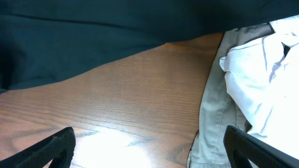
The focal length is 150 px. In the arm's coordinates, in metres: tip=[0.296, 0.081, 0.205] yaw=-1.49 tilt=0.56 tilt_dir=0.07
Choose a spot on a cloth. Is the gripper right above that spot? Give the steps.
Cloth: at (70, 42)
Going straight down, the gripper lands at: (148, 114)
Error right in the image ≈ -0.166 m
Error up in the image ≈ 0.151 m
Image right, in the arm's axes = (cos(yaw), sin(yaw)) = (cos(-1.49), sin(-1.49)) = (0.081, -0.997)
Image up, in the arm's axes = (-sin(yaw), cos(yaw)) = (0.997, 0.081)
Move = error right × image right + error up × image up = -0.166 × (0.081, -0.997) + 0.151 × (0.997, 0.081) = (0.137, 0.178) m
Target = tip + move = (0.296, 0.081) + (0.137, 0.178) = (0.433, 0.259) m
Length of the move = √(0.137² + 0.178²) = 0.225 m
Lined up (within 0.02 m)? 0.225 ≥ 0.02, so no
